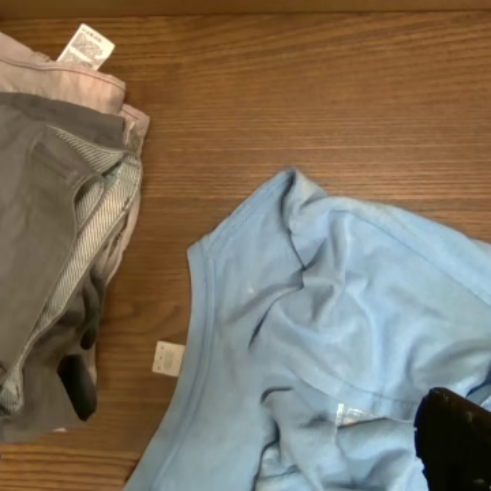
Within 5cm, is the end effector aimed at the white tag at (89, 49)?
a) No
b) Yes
a
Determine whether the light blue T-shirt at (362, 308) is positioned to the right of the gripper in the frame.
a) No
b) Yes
b
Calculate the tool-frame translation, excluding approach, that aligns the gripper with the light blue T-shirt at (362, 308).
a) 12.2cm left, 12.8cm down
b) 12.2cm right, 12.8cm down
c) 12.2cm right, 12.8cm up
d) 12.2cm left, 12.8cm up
b
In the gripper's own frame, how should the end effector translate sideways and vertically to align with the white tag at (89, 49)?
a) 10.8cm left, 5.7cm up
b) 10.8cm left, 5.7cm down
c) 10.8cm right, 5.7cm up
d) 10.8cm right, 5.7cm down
a
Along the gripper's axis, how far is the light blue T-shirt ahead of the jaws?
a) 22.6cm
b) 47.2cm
a
